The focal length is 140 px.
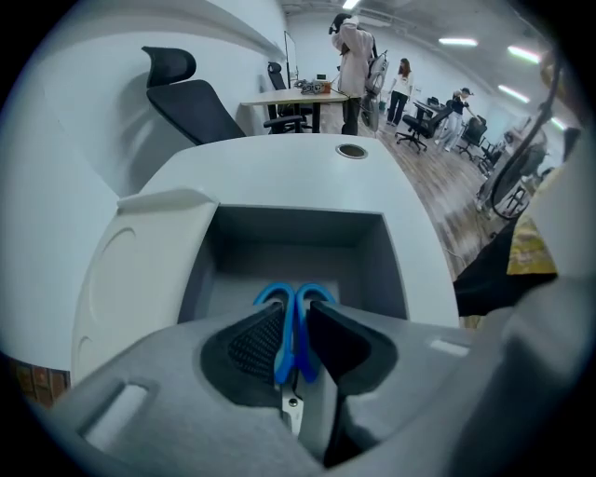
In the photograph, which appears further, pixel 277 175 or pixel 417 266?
pixel 277 175

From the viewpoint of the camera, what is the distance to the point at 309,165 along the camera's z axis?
0.738 ft

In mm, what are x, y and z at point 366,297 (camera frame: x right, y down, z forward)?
(76, 67, 140)

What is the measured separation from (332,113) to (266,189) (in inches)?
160.28

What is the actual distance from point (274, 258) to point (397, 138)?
11.031ft

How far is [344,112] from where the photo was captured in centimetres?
119.9

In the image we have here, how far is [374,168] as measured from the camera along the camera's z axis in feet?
0.717

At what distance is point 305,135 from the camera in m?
0.297

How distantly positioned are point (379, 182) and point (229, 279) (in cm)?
25.6

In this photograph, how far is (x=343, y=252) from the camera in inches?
6.65

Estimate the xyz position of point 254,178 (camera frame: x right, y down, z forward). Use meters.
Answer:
(-0.070, -0.095, 0.213)

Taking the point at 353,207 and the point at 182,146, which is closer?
the point at 353,207

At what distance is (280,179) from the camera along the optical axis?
0.683 feet

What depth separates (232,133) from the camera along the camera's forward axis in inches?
22.87

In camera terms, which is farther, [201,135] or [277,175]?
[201,135]

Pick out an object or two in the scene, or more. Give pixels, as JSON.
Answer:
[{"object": "open box", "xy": [392, 269]}]

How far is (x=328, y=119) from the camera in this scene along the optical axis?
2.496m

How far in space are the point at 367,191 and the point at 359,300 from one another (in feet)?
0.486
